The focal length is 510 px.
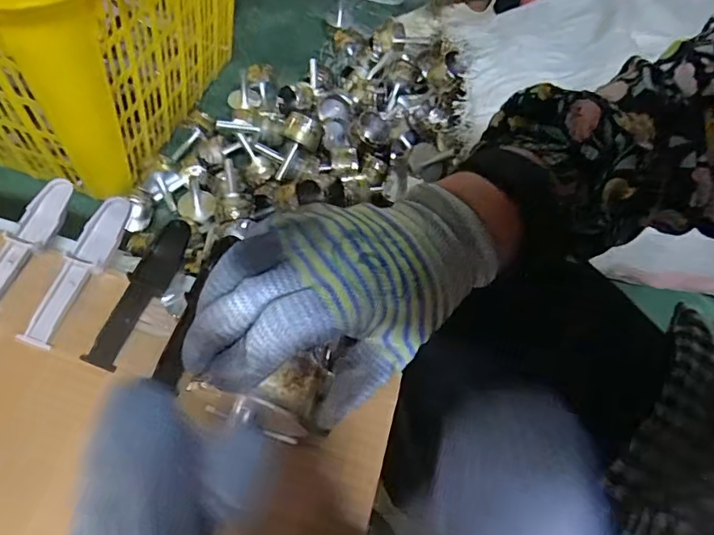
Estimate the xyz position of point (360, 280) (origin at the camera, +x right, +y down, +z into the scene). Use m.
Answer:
(0.001, 0.005, 0.209)

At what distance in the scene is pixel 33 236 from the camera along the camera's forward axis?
304 mm

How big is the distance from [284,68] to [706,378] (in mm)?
936

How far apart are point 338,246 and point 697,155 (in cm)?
20.1

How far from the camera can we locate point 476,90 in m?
0.741

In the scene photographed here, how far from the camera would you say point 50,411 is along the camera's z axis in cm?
26.0

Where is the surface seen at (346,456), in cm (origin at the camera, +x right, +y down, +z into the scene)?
(-0.6, 10.2, 27.3)

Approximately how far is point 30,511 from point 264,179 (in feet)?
2.101

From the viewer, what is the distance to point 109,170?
0.757 m

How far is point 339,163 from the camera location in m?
0.801

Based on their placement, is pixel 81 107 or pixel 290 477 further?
pixel 81 107

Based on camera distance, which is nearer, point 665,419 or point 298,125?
point 665,419

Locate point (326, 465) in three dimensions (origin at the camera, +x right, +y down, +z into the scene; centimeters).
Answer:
(-1.7, 10.5, 26.8)

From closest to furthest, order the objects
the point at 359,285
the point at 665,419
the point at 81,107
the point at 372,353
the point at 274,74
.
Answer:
the point at 359,285
the point at 372,353
the point at 665,419
the point at 81,107
the point at 274,74

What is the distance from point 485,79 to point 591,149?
0.515 meters

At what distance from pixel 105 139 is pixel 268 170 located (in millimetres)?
247

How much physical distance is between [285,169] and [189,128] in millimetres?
202

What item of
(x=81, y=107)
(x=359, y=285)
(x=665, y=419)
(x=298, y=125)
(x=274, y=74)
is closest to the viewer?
(x=359, y=285)

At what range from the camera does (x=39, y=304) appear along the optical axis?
11.24 inches

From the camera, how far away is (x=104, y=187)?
775 millimetres

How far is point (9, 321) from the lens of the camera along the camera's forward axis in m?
0.279

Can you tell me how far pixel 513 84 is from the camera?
74.4 cm

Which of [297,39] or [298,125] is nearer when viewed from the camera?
[298,125]
